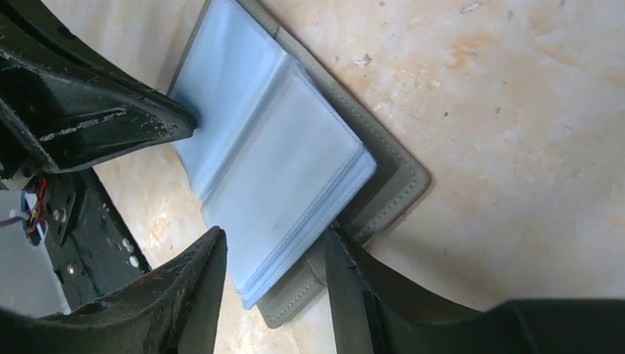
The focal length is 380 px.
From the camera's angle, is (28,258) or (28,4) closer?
(28,4)

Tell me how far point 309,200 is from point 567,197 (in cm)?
8.8

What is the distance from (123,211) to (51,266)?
0.508 feet

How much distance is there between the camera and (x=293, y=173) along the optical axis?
167 millimetres

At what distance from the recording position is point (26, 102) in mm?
185

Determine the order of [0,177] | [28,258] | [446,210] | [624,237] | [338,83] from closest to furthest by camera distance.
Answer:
[624,237] → [446,210] → [338,83] → [0,177] → [28,258]

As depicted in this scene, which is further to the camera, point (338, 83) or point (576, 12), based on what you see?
point (338, 83)

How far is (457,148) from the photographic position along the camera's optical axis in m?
0.136

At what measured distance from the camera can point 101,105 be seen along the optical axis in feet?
0.637

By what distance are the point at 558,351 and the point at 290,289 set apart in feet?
0.512

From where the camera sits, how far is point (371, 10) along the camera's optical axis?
0.514 ft

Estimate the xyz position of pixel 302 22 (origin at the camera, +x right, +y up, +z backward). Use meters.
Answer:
(-0.005, 0.072, -0.179)

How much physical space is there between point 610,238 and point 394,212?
64mm

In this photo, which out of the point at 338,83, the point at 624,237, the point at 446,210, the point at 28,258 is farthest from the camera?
the point at 28,258

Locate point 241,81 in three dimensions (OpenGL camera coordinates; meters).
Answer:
(-0.035, 0.048, -0.189)

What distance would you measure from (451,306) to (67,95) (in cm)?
20.2

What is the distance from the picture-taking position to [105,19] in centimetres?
30.9

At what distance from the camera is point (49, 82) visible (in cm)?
18.3

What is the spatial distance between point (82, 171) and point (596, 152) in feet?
1.173

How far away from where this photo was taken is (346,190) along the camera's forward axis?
0.152 meters

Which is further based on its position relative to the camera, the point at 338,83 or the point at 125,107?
the point at 125,107

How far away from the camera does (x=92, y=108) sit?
195 millimetres

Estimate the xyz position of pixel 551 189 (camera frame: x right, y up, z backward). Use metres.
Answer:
(0.072, -0.004, -0.119)
